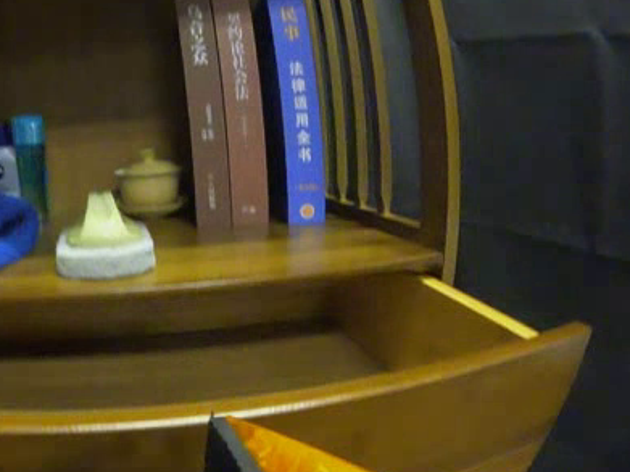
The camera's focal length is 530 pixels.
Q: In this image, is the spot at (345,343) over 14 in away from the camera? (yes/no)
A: Yes.
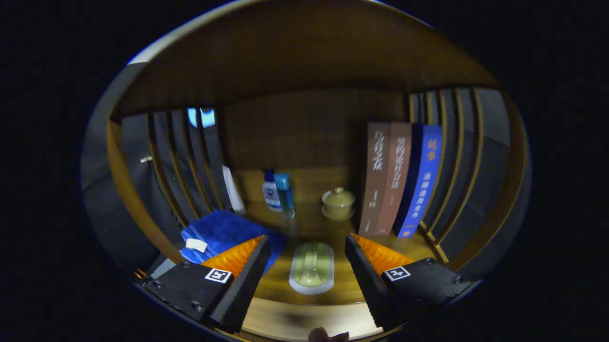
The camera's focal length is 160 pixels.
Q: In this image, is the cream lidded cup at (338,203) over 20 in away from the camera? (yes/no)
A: No.
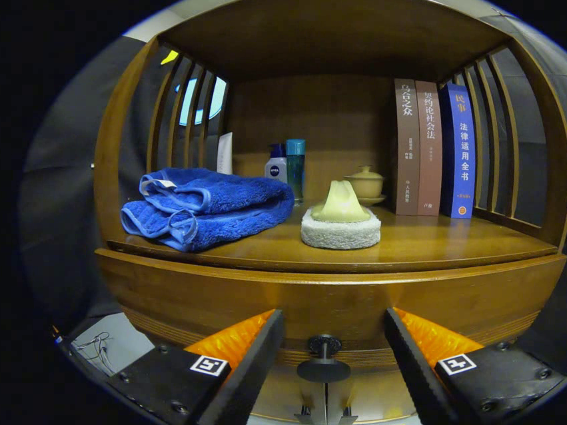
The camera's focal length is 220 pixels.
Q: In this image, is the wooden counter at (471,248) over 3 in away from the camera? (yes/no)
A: Yes.
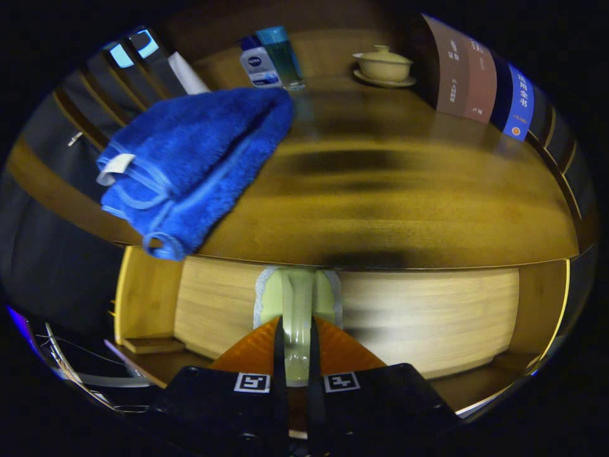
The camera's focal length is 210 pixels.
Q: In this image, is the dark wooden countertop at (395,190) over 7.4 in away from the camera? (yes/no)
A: No.
